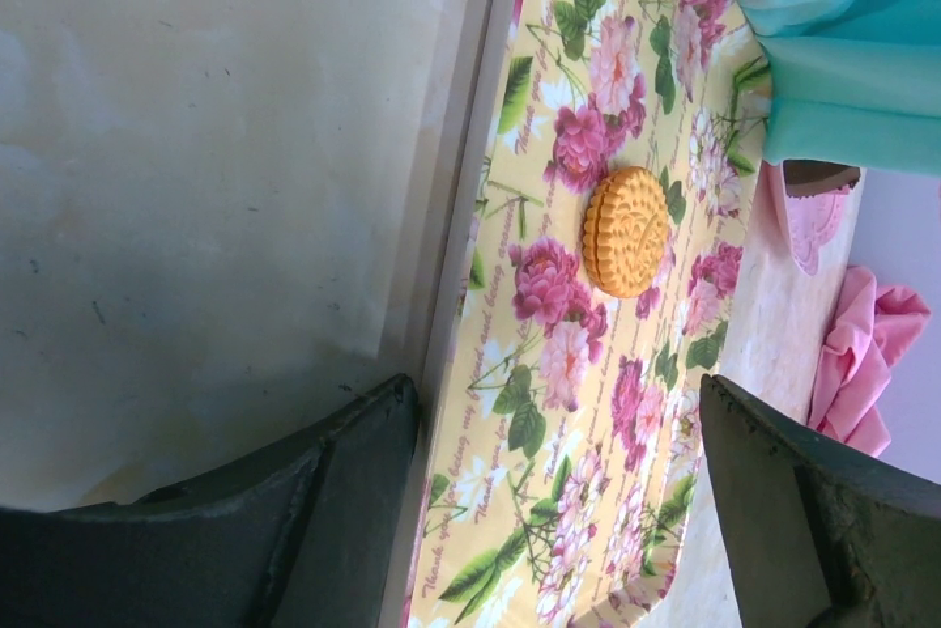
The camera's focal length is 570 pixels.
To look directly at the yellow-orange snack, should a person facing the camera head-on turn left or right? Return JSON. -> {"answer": "left"}
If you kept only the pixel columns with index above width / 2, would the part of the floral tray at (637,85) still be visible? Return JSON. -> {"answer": "yes"}
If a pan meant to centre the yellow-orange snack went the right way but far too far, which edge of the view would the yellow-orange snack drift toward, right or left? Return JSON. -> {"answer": "left"}
